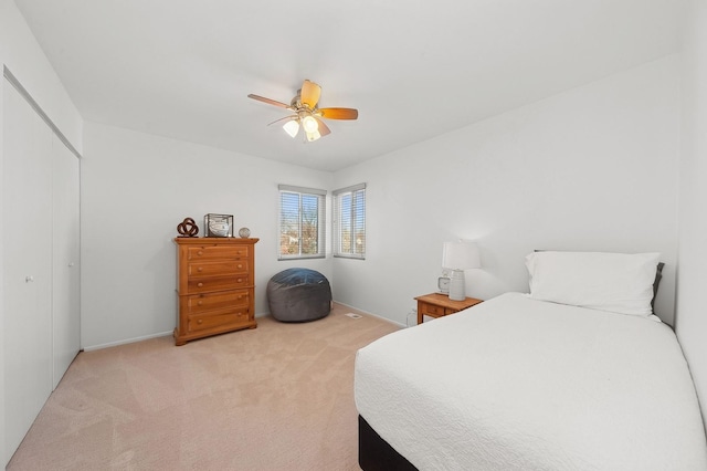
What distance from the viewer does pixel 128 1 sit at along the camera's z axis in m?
1.42

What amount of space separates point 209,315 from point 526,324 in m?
3.23

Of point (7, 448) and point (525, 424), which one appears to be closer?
point (525, 424)

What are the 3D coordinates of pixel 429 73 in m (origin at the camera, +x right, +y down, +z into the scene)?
(0.57, -1.22, 2.00)

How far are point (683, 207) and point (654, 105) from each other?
819 millimetres

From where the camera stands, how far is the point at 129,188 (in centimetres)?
310

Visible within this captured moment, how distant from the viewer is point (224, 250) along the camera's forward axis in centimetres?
333

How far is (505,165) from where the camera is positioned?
2619 millimetres

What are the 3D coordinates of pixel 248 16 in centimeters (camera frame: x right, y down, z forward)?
(-59, -123, 150)

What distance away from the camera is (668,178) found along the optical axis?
1.81 m

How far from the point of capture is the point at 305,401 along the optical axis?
1.98 meters

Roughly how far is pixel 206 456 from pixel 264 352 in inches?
51.5

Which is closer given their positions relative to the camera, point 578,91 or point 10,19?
point 10,19

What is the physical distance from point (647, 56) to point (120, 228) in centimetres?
496

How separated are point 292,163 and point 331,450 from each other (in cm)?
381

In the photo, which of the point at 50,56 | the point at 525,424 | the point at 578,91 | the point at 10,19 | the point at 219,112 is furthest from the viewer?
the point at 219,112

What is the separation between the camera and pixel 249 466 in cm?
144

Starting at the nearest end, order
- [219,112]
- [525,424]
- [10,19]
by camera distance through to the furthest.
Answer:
[525,424]
[10,19]
[219,112]

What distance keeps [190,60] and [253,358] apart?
2586mm

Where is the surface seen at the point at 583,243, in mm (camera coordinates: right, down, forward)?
(1842, 66, 2129)

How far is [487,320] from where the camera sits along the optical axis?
1639 millimetres

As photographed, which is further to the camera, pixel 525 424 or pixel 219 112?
pixel 219 112

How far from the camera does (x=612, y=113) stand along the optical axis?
202cm
